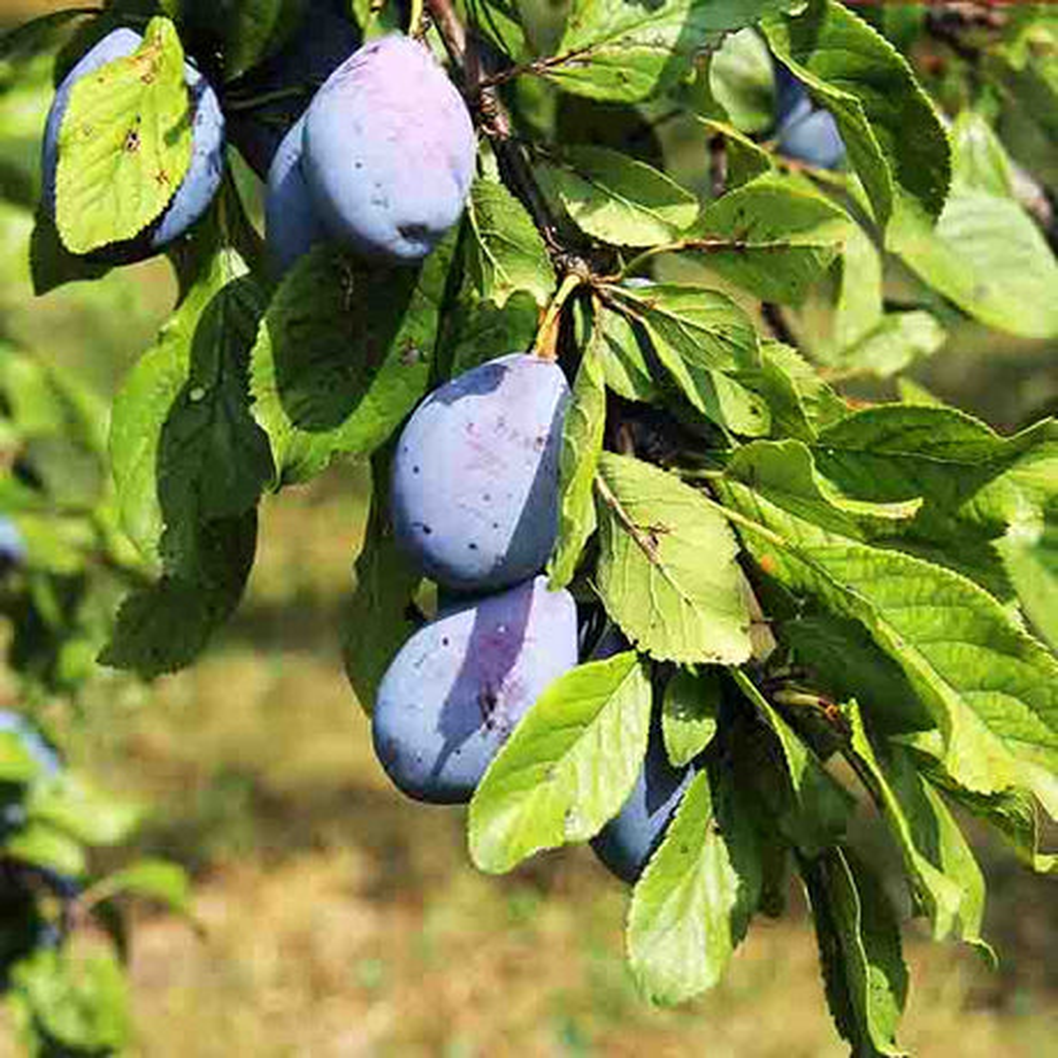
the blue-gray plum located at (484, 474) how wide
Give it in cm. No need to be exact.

approximately 3cm

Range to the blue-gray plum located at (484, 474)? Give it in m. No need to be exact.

approximately 0.58m

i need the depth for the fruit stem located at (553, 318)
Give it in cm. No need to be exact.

approximately 59cm

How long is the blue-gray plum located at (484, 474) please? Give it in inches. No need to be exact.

approximately 2in

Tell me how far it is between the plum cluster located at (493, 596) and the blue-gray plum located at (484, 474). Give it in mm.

approximately 26mm

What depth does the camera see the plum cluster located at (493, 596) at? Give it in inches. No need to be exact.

approximately 23in

